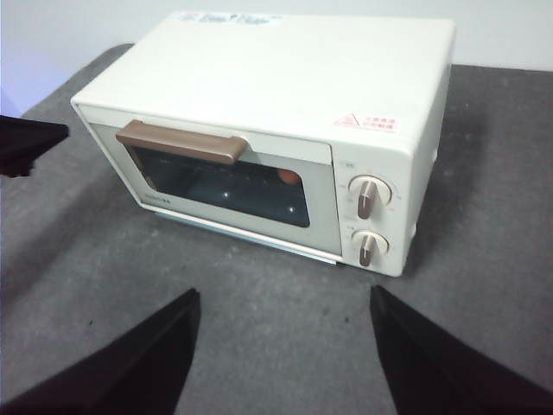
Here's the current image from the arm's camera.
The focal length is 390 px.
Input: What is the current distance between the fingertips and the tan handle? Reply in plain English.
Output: 24.7 cm in a straight line.
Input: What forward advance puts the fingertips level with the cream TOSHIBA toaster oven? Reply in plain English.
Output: 22.3 cm more.
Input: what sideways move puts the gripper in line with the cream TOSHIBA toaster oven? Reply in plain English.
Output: 0.4 cm to the left.
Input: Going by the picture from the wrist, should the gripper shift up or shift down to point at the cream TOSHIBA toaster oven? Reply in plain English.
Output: Shift up.
